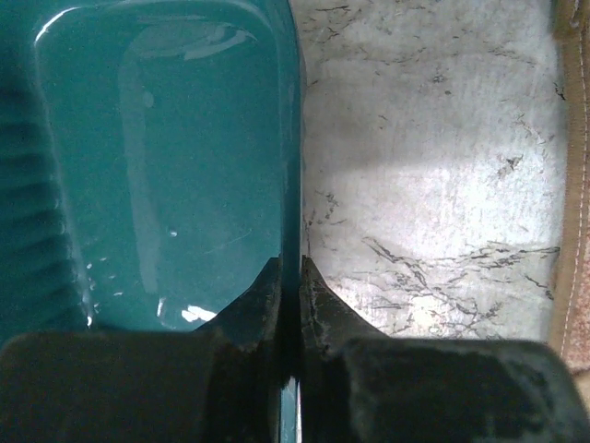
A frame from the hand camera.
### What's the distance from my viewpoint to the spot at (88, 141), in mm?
It's roughly 193 millimeters from the lens.

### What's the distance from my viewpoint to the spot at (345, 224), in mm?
It's roughly 185 millimeters from the lens.

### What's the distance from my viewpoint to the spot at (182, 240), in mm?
It's roughly 202 millimeters from the lens.

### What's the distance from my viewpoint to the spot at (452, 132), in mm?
It's roughly 159 millimeters from the lens.

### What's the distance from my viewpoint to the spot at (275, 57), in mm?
It's roughly 159 millimeters from the lens.

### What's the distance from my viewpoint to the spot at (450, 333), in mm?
It's roughly 196 millimeters from the lens.

